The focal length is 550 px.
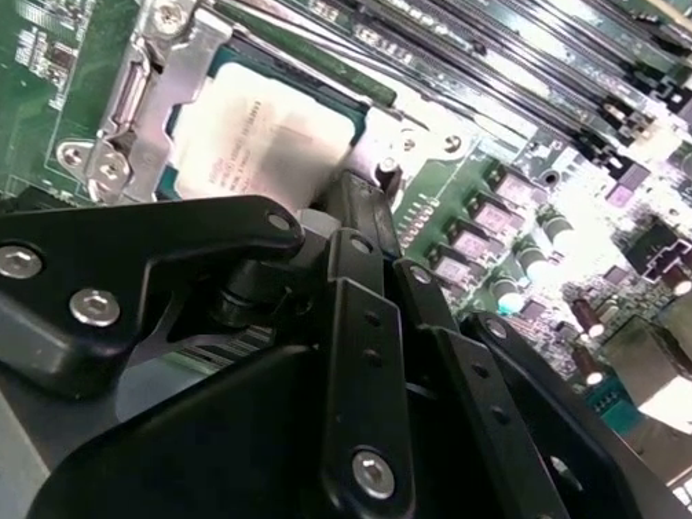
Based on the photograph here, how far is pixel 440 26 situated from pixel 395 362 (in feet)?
0.301

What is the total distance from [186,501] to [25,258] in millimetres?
40

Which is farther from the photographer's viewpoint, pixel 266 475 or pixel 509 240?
pixel 509 240

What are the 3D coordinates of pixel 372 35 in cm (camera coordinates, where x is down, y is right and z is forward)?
(-5.8, 0.7, 13.8)

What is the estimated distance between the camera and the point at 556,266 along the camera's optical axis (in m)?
0.181

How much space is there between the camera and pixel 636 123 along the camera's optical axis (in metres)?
0.141

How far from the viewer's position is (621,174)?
144 mm

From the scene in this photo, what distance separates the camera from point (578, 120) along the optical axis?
5.97 inches

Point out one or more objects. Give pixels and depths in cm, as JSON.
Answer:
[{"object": "socket", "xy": [150, 70], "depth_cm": 13.8}]

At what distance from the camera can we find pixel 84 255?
3.12 inches

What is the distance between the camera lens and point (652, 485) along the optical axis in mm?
96

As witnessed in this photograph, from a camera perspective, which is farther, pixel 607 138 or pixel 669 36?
pixel 607 138

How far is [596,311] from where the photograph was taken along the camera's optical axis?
189 millimetres

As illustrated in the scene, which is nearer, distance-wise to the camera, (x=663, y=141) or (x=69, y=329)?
(x=69, y=329)

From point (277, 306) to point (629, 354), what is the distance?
5.30 inches

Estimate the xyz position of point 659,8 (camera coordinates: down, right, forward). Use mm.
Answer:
(-62, 78, 136)

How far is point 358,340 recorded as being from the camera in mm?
88
